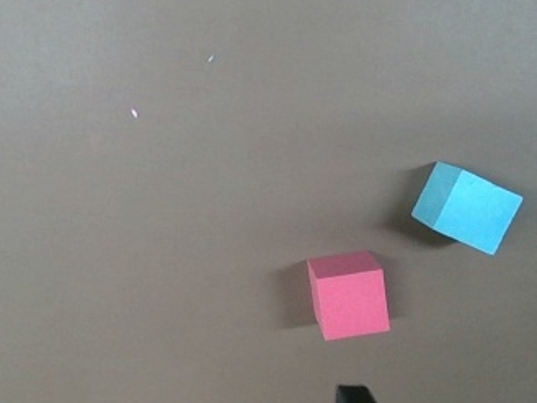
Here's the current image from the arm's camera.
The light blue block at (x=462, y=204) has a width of 7.9 cm.
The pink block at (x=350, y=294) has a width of 6.3 cm.
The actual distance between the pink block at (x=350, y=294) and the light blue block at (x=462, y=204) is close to 12.7 cm.
